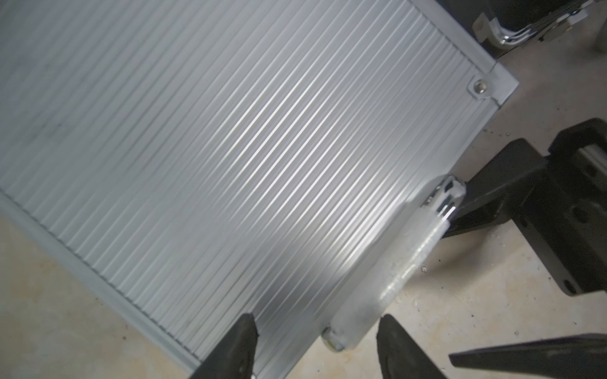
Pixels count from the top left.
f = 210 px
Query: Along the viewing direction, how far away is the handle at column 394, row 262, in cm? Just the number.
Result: 9.2
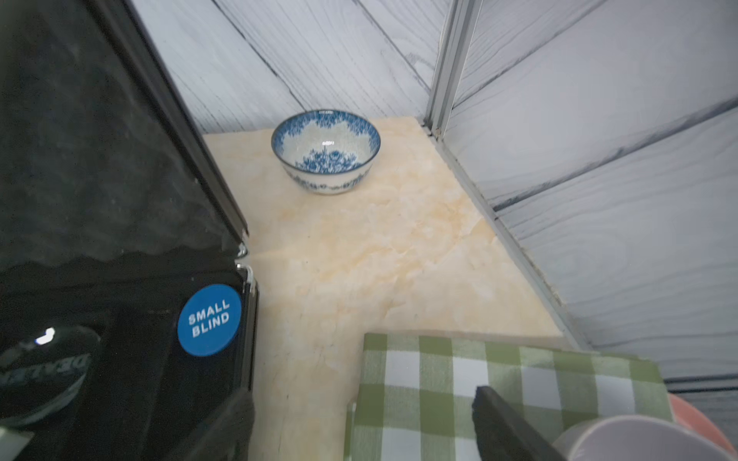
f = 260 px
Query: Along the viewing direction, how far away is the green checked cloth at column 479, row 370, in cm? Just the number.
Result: 18.7
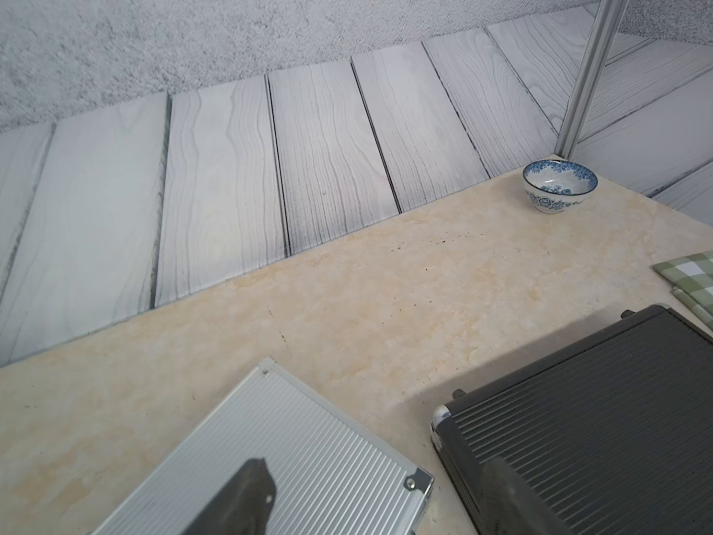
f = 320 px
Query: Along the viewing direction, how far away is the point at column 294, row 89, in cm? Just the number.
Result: 45.7
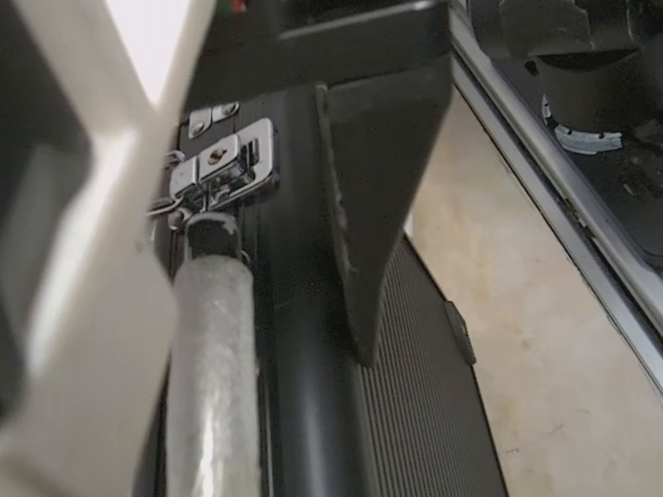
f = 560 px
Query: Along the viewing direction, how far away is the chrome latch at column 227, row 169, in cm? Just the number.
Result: 15.9
